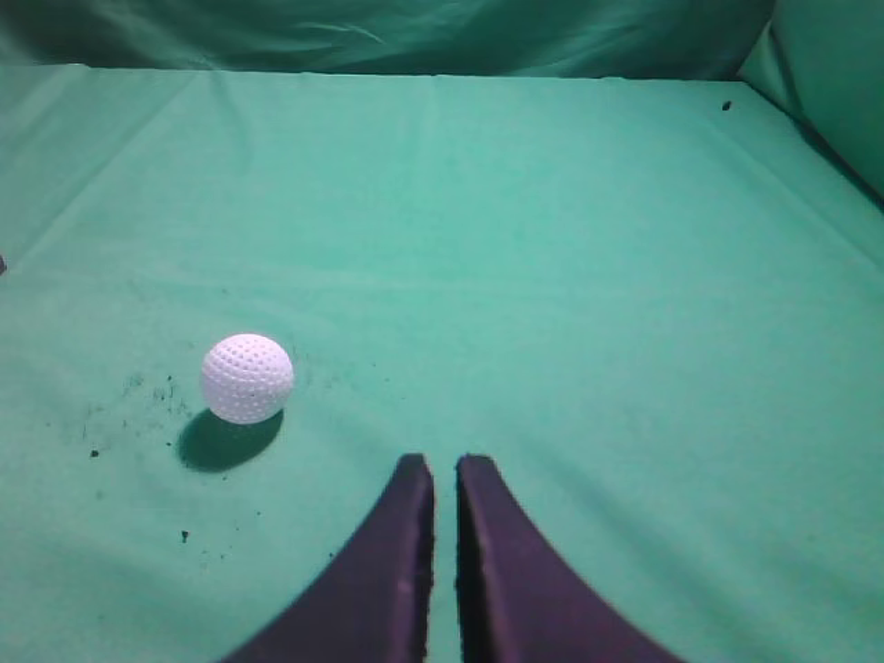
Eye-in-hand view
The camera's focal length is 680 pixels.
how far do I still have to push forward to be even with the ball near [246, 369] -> around 6.1 in
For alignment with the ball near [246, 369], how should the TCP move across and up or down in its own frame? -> left: 3.1 in, down: 2.8 in
